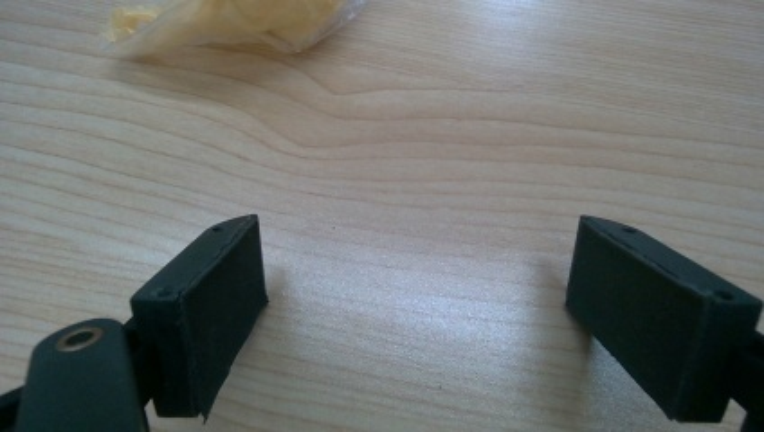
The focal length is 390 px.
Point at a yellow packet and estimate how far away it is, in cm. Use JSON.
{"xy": [235, 22], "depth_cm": 13.4}
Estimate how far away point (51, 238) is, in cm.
11.1
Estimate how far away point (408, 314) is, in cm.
10.2
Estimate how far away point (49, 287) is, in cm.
10.5
